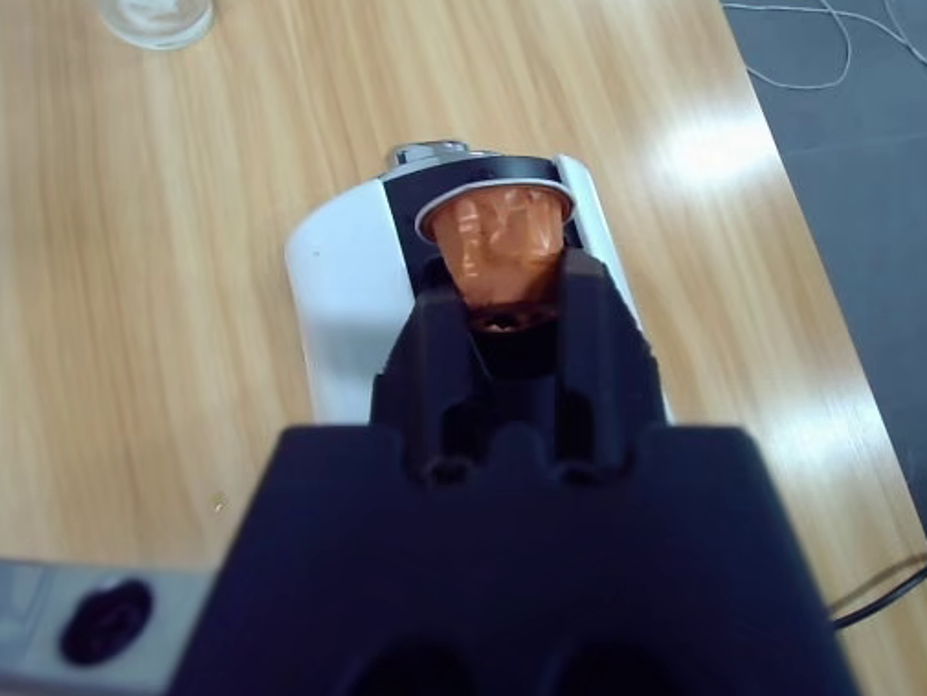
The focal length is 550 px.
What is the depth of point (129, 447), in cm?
28.5
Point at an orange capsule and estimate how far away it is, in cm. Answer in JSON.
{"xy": [502, 241], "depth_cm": 10.9}
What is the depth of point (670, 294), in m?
0.411
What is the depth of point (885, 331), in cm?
148.2
